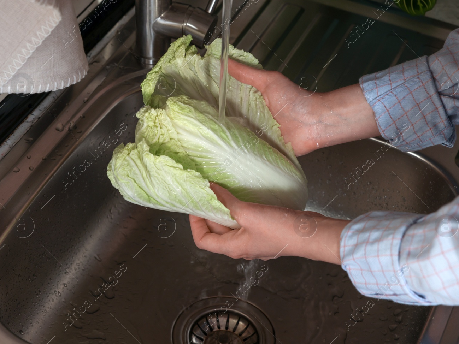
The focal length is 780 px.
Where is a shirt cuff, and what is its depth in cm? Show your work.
Pixel: (409, 105)
Edge pixels: (383, 70), (448, 146)
Size in the image = √((448 - 383)² + (146 - 70)²) = 100 px
True size ≈ 11.5 cm
Distance = focal length × true size / size in the image = 780 × 11.5 / 100 = 89.7 cm
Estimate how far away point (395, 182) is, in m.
0.990
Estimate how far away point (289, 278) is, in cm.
94.7
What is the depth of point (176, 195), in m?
0.811
